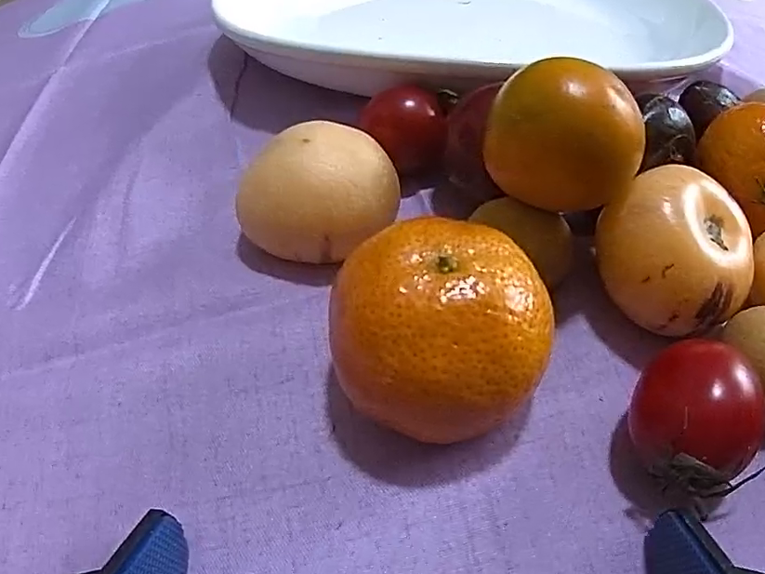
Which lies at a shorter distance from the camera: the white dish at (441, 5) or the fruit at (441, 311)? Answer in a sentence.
The nearer to the camera, of the white dish at (441, 5) and the fruit at (441, 311), is the fruit.
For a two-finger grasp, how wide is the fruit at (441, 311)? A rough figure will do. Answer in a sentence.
A grasp on the fruit at (441, 311) requires a jaw opening of about 4 centimetres.
